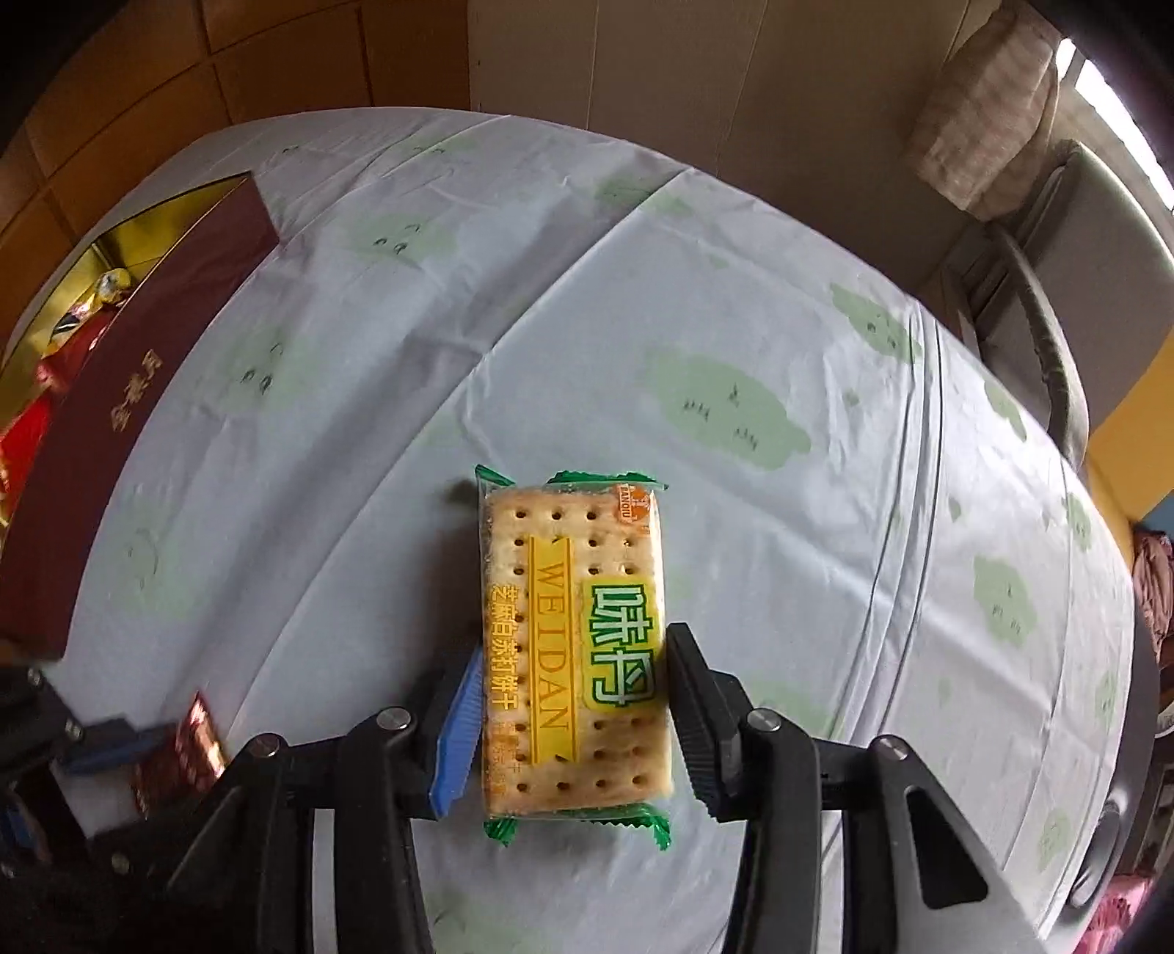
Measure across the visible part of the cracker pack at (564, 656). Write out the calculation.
True span ~ 4.3 cm
Opposite edges: (484, 658), (662, 655)
Span in the image = sqrt((662 - 484)**2 + (658 - 655)**2) = 178 px
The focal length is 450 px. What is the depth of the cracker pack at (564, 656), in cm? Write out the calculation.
Depth = focal length * true span / span in the image = 450 * 4.3 / 178 = 10.9 cm
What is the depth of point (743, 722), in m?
0.076
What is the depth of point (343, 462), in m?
0.142
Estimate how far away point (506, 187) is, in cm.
21.1
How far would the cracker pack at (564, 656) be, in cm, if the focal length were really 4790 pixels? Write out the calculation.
Depth = focal length * true span / span in the image = 4790 * 4.3 / 178 = 115.7 cm
